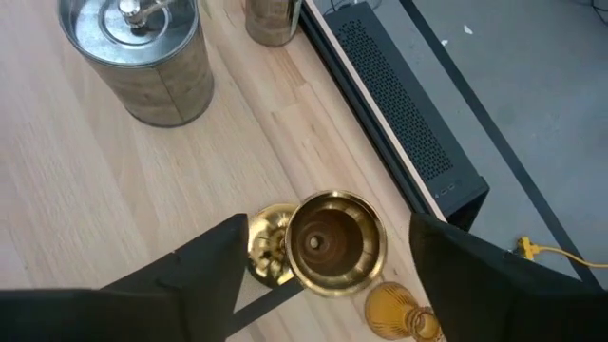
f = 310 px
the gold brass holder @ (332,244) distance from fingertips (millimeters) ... 9
